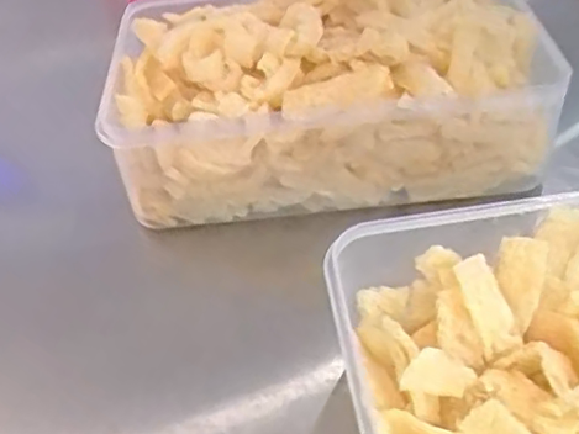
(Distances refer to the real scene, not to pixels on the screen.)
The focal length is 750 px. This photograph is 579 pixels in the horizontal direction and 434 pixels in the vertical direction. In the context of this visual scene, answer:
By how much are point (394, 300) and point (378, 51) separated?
200 millimetres

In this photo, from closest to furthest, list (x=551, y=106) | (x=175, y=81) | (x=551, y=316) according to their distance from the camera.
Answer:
1. (x=551, y=316)
2. (x=551, y=106)
3. (x=175, y=81)

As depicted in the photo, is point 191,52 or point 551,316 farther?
point 191,52

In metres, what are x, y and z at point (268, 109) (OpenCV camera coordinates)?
(-0.016, -0.082, 0.561)

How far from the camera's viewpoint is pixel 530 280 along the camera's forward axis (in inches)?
17.61

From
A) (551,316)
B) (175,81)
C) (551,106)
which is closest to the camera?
(551,316)

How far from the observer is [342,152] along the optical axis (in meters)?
0.567

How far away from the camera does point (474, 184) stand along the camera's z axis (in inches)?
23.60

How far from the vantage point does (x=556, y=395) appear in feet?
1.320

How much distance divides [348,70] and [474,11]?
0.122 m

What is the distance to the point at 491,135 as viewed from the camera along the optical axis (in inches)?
22.38

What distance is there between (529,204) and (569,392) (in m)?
0.116

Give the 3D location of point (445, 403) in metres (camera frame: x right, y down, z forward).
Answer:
(0.087, 0.104, 0.421)

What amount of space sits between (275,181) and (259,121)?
52mm

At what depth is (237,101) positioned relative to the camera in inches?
22.73

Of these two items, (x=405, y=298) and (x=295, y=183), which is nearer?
(x=405, y=298)

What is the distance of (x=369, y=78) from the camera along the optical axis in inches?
21.49

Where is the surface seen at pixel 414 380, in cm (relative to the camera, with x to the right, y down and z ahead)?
(6.9, 9.0, 41.4)

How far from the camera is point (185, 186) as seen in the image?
0.579m

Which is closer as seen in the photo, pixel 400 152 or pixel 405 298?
pixel 405 298

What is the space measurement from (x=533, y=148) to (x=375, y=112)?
0.131 meters

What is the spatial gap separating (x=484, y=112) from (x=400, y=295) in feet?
0.555

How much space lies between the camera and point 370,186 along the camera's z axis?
582 mm
